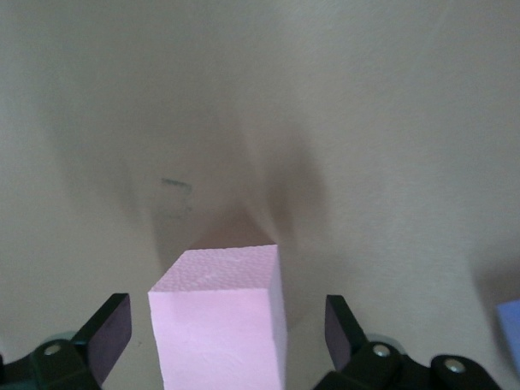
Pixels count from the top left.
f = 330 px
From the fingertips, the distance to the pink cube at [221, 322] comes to 0.7 inches.
